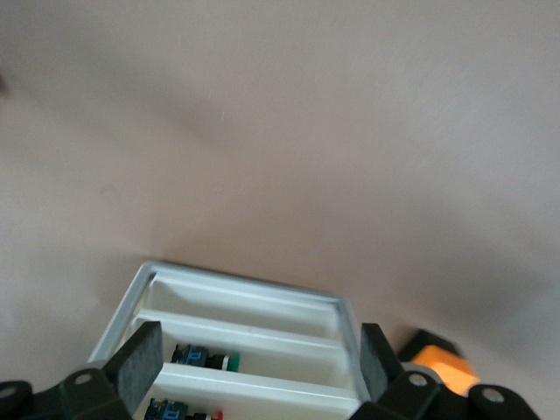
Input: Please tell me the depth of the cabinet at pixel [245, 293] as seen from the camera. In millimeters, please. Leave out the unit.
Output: 456
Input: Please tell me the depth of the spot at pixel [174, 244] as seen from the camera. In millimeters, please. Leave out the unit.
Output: 448
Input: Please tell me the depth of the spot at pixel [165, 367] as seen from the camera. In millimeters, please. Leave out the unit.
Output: 331
